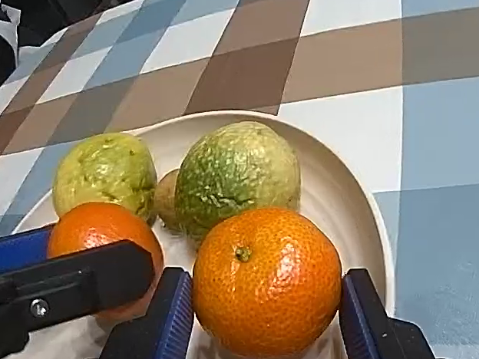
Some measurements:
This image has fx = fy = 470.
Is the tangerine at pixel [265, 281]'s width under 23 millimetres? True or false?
False.
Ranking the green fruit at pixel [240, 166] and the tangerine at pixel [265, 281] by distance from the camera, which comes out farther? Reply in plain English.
When the green fruit at pixel [240, 166] and the tangerine at pixel [265, 281] are compared by camera distance, the farther is the green fruit.
